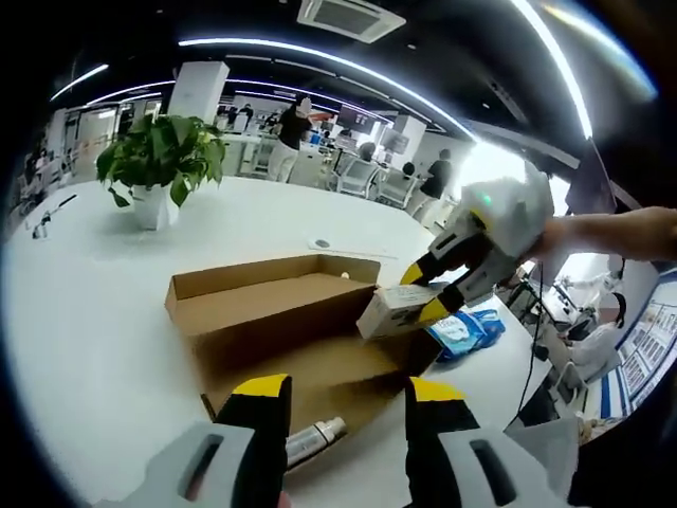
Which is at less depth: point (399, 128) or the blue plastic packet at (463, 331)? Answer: the blue plastic packet at (463, 331)
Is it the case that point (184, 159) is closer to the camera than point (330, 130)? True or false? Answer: true
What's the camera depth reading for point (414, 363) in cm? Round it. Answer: 32 cm
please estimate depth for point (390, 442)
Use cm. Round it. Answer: 23 cm
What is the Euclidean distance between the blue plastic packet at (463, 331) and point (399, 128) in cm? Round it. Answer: 567 cm
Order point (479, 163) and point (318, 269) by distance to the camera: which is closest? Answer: point (318, 269)
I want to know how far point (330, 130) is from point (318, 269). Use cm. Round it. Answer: 613 cm
